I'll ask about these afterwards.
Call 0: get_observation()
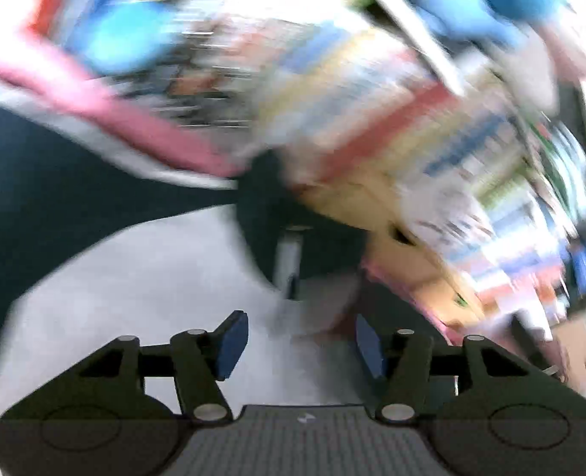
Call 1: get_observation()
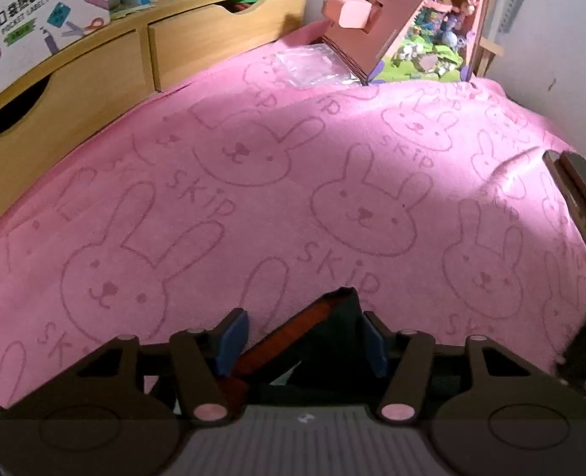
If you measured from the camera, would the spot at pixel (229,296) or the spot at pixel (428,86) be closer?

the spot at pixel (229,296)

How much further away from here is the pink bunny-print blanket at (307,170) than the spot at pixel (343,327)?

about 83 millimeters

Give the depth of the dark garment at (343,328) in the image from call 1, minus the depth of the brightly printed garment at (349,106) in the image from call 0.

-176 millimeters

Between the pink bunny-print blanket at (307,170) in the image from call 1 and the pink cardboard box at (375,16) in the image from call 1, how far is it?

about 208 millimeters

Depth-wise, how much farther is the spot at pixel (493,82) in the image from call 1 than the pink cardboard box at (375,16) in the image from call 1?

about 114 millimeters

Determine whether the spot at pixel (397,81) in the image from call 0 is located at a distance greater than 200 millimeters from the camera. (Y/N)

Y

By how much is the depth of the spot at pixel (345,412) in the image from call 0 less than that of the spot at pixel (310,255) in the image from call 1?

133 millimeters

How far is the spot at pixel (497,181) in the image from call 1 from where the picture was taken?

about 264 millimeters

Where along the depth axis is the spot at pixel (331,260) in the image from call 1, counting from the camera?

about 192 millimeters

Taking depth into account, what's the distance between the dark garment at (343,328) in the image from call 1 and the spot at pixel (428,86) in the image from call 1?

about 315 millimeters

